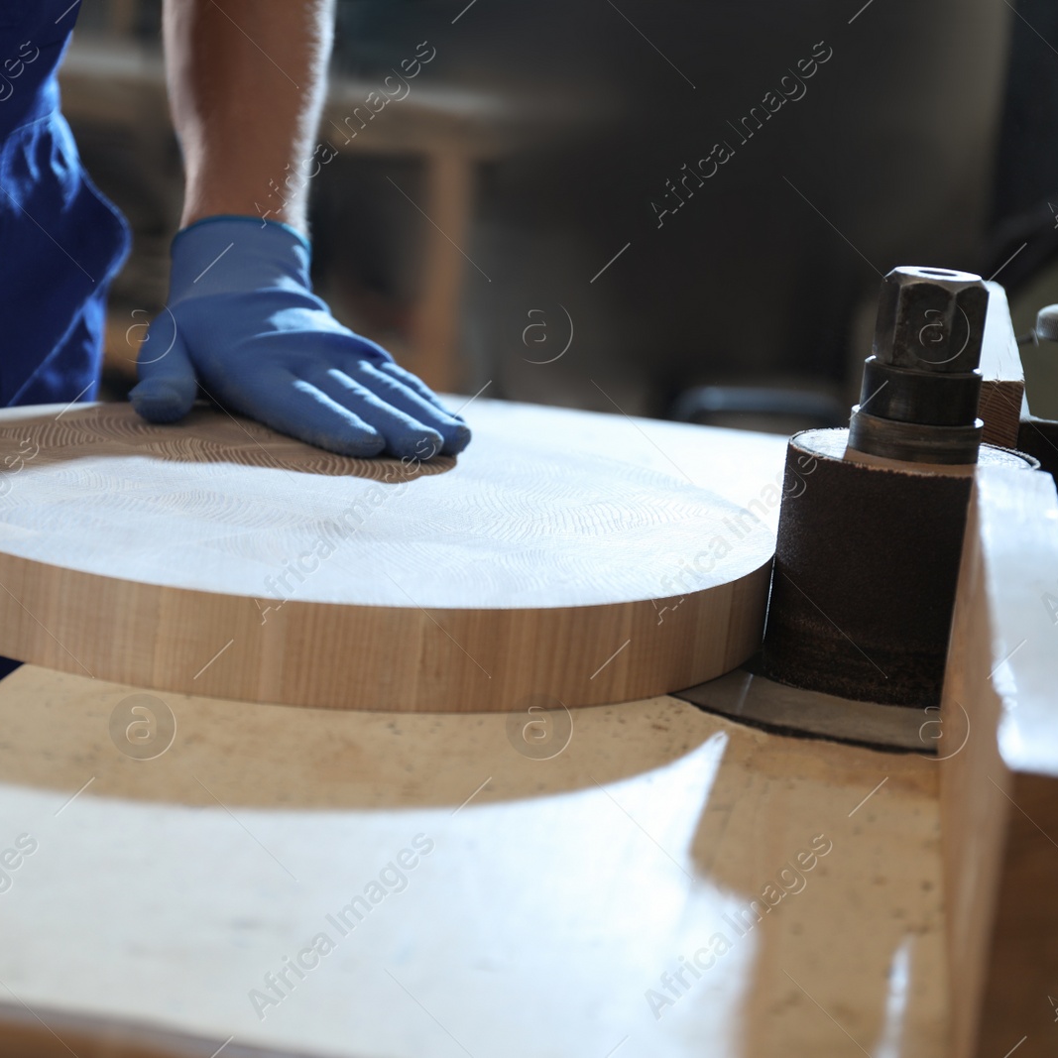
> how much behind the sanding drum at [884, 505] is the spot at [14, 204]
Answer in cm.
35.5 cm.
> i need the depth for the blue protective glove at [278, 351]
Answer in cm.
91.6 cm.
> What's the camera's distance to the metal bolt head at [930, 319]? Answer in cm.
65.1 cm.
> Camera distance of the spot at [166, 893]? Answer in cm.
52.4 cm.
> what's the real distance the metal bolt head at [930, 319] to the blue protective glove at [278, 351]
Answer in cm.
35.2 cm.
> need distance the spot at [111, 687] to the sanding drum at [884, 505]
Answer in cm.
27.1 cm.
